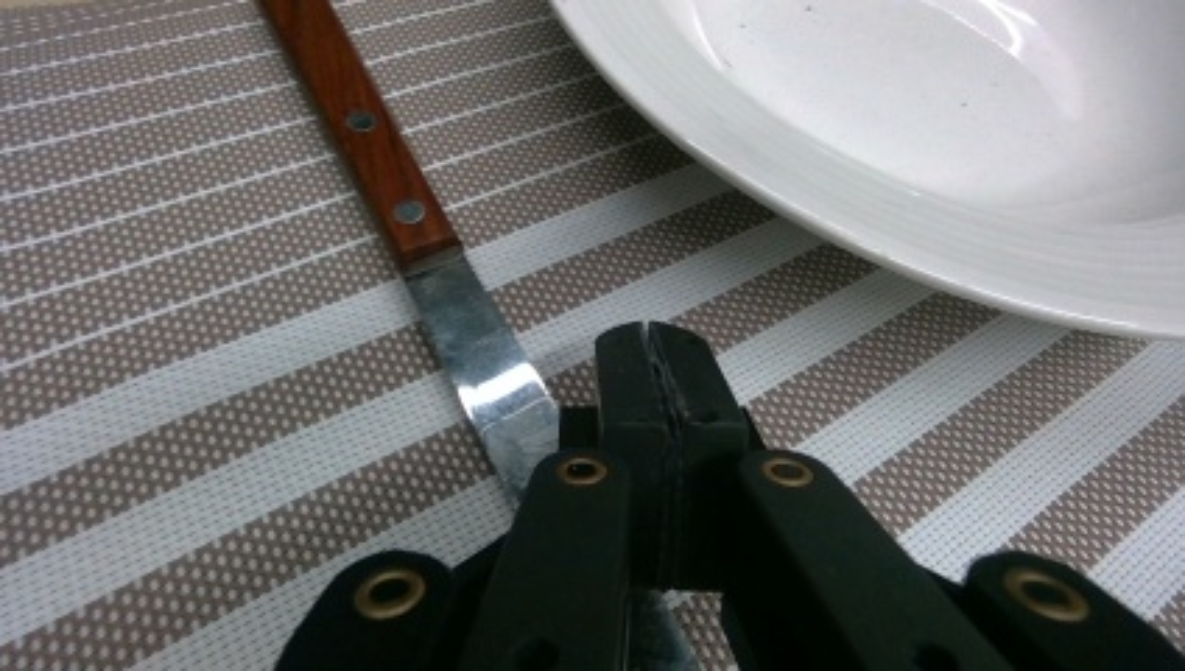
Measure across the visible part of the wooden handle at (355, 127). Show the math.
Actual span ~ 1.2 cm
Edge pixels: (337, 137), (386, 111)
Span in the image = sqrt((386 - 337)**2 + (137 - 111)**2) = 55 px
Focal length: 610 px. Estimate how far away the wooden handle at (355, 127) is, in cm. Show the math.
Depth = focal length * actual span / span in the image = 610 * 1.2 / 55 = 13.3 cm
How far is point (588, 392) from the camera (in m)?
0.115
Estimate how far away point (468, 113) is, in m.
0.146
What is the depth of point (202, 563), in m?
0.093
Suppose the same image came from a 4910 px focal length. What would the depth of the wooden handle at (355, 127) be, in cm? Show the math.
Depth = focal length * actual span / span in the image = 4910 * 1.2 / 55 = 107.1 cm
